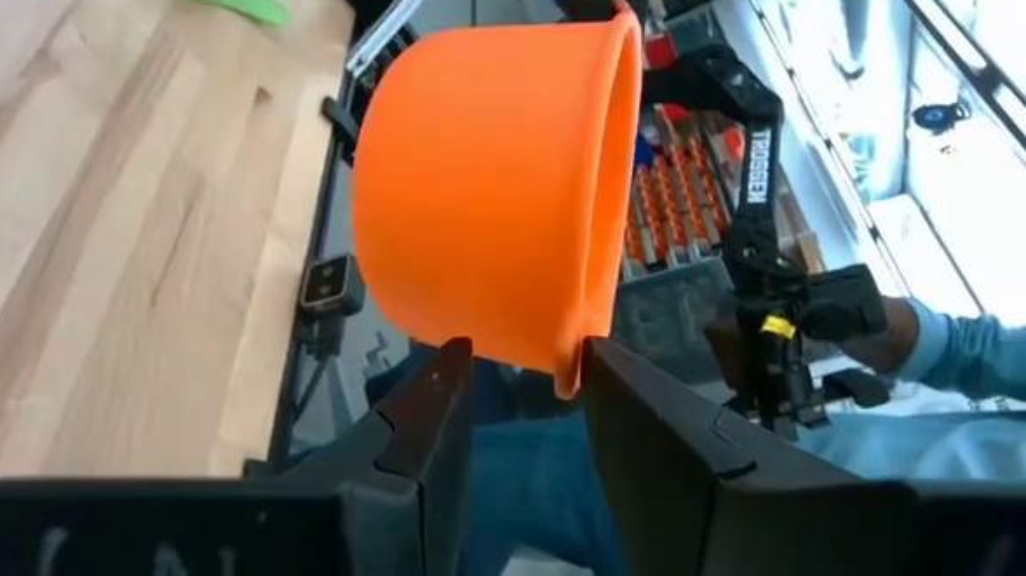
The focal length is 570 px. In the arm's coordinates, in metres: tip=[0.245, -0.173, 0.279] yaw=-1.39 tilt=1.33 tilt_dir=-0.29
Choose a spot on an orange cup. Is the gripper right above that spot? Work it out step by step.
Orange cup: pixel (497, 141)
Where the gripper would land: (525, 365)
Offset right in the image ≈ -0.034 m
Offset up in the image ≈ 0.024 m
Image right, in the arm's axes = (cos(yaw), sin(yaw)) = (cos(-1.39), sin(-1.39)) = (0.180, -0.984)
Image up, in the arm's axes = (-sin(yaw), cos(yaw)) = (0.984, 0.180)
Move = offset right × image right + offset up × image up = -0.034 × (0.180, -0.984) + 0.024 × (0.984, 0.180) = (0.017, 0.038) m
New position = tip + move = (0.245, -0.173) + (0.017, 0.038) = (0.262, -0.135) m
Length of the move = √(0.017² + 0.038²) = 0.042 m
Lined up (within 0.02 m)? 0.042 ≥ 0.02, so no
